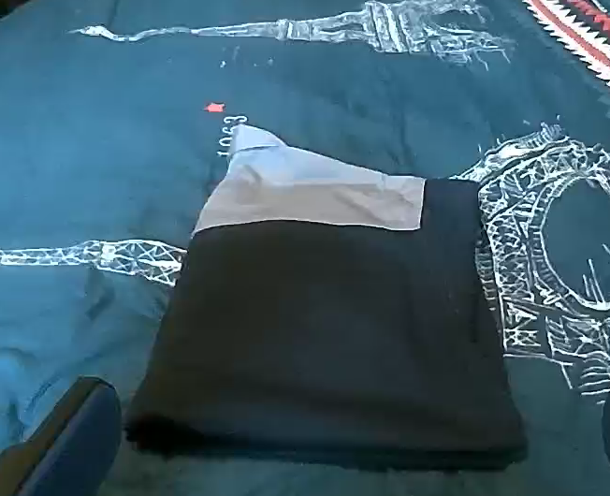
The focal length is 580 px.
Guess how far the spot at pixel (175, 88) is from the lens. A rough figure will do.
0.77 m.

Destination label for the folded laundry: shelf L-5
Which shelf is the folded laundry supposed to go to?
Shelf L-5

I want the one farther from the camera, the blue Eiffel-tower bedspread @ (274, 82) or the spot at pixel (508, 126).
The blue Eiffel-tower bedspread @ (274, 82).

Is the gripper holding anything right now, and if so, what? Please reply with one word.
Nothing

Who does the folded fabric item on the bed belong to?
I can't tell from the photo who owns it.

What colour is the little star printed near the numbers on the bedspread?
The little star is red.

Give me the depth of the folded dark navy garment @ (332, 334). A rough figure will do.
0.44 m.

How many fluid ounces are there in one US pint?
There are 16 US fluid ounces in one US pint.

